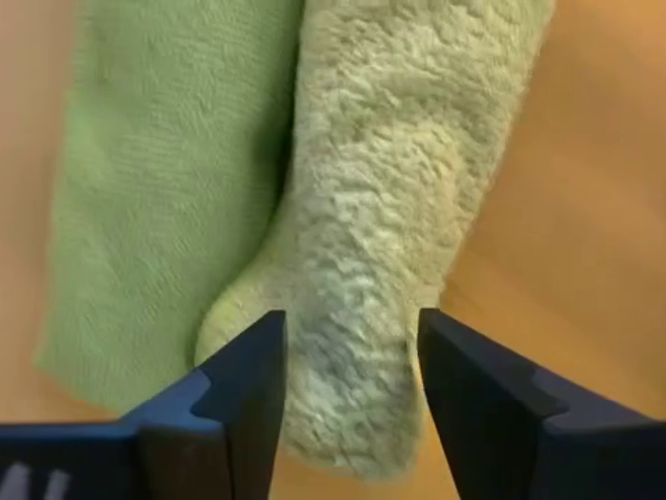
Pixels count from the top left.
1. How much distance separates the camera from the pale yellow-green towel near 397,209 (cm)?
Its depth is about 10.6 cm.
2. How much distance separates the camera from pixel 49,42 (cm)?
Its depth is about 14.5 cm.
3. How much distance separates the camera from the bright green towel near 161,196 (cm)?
Its depth is about 13.0 cm.
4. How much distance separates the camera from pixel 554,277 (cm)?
Its depth is about 15.0 cm.
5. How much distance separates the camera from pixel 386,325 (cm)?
Its depth is about 10.4 cm.
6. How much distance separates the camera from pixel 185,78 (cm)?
Its depth is about 12.5 cm.
